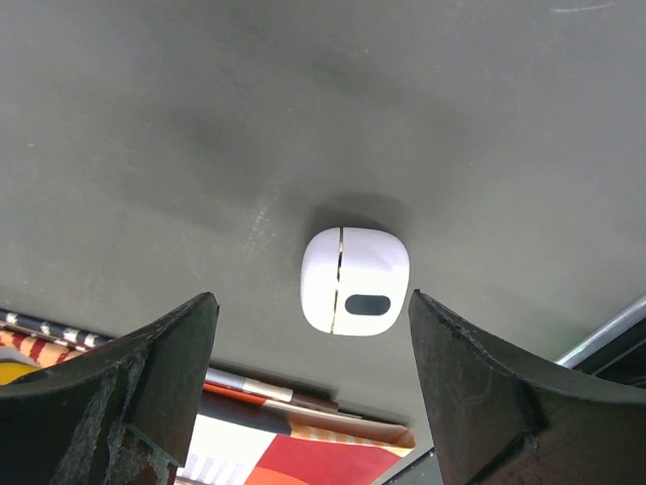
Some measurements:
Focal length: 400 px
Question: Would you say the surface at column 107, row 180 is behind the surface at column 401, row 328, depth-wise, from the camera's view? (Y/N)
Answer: N

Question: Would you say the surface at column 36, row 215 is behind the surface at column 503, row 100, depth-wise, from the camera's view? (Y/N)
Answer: Y

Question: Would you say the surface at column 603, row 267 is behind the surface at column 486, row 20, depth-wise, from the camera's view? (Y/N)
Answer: Y

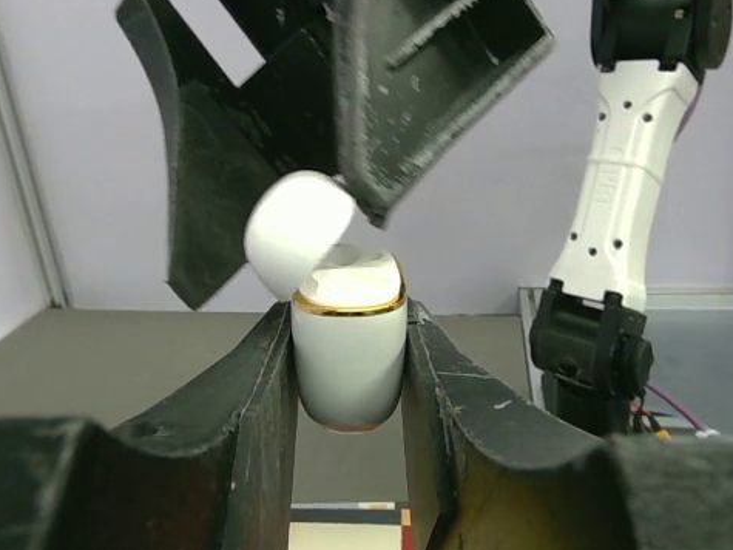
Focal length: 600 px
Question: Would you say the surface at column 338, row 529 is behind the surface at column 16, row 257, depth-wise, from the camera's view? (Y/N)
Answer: N

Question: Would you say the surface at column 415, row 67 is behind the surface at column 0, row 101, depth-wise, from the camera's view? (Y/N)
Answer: N

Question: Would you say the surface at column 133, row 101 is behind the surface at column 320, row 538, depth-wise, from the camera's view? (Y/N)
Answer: Y

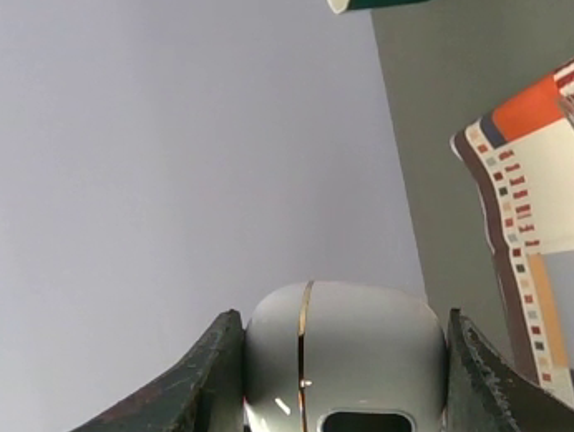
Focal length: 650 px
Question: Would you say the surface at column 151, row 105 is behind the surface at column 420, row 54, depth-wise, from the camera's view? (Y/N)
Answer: Y

